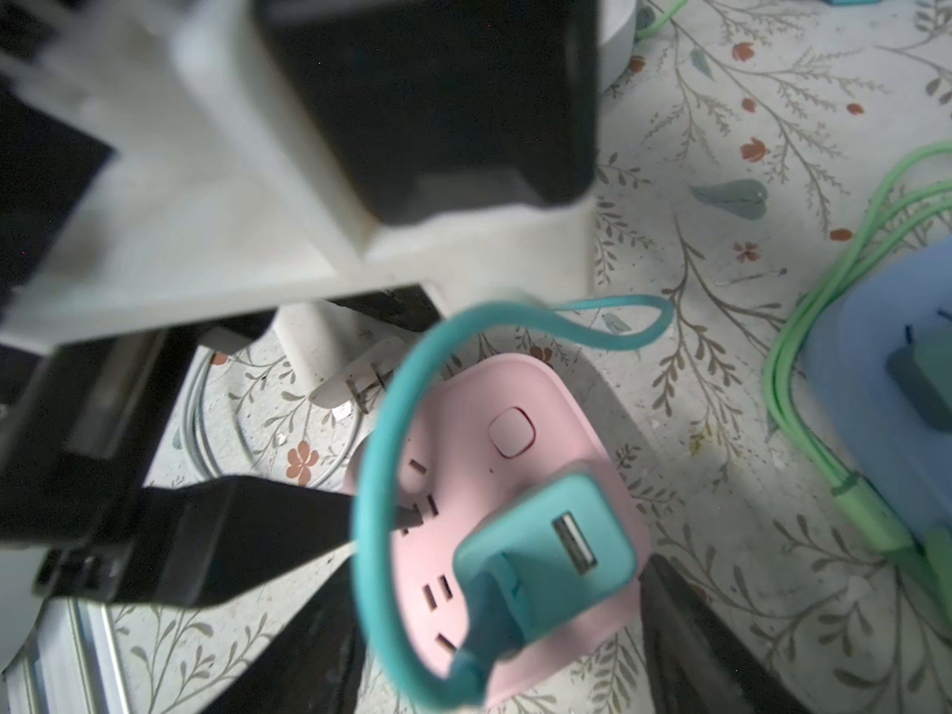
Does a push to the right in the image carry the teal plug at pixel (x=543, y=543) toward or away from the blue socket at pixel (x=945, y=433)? toward
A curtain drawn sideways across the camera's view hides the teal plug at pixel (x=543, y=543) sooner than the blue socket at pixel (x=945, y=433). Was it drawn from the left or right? left
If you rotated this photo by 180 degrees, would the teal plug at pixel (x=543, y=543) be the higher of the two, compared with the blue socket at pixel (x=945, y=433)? yes
